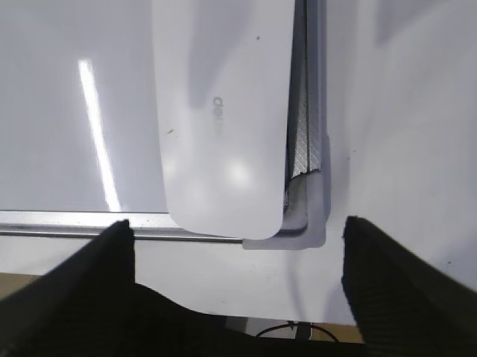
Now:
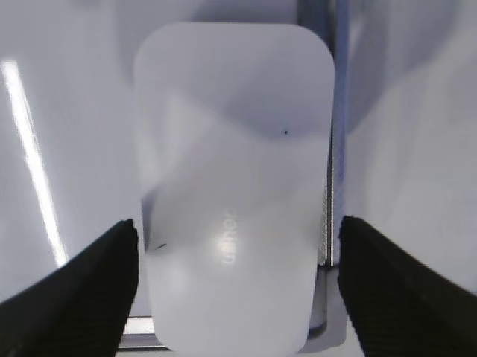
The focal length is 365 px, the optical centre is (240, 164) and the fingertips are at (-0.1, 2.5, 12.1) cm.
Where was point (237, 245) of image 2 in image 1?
[223, 128]
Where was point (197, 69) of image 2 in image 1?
out of view
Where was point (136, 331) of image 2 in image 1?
[162, 224]
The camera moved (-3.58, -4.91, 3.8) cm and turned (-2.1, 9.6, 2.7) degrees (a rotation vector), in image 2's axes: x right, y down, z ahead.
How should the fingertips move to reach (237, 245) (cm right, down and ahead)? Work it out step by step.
Same point in image 1: (223, 128)
Lens distortion: small
Corrected for the turn = (223, 128) rotated by (2.1, -9.6, -2.7) degrees = (158, 116)
Shift in y = 116 - 245 = -129 px
Pixels from centre = 116 - 164 = -48 px
Depth = (focal length * move down - pixels from centre * move ahead) / shift = (365 * (-4.91) - (-48) * 3.8) / (-129) = (-1792.15 - (-182.4)) / (-129) = -1609.75 / (-129) = 12.5 cm
Right of the camera = (x - centre x) * depth / focal length = (237 - 240) * 12.5 / 365 = -0.1 cm
Down from the camera = (y - centre y) * depth / focal length = (245 - 164) * 12.5 / 365 = 2.8 cm
From the fingertips = (right, down, depth) - fingertips = (-0.1, 2.8, 12.5) - (-0.1, 2.5, 12.1) = (0.0, 0.3, 0.4) cm
Would closing now pinch that exact spot? yes
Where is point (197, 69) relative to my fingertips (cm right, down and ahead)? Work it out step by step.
Same point in image 1: out of view, so can't triangulate
Estimated depth: about 11.0 cm
Right of the camera = (x - centre x) * depth / focal length = (197 - 240) * 11.0 / 365 = -1.3 cm
Down from the camera = (y - centre y) * depth / focal length = (69 - 164) * 11.0 / 365 = -2.9 cm
From the fingertips = (right, down, depth) - fingertips = (-1.3, -2.9, 11.0) - (-0.1, 2.5, 12.1) = (-1.2, -5.4, -1.1) cm
Would closing now pinch that exact spot? no
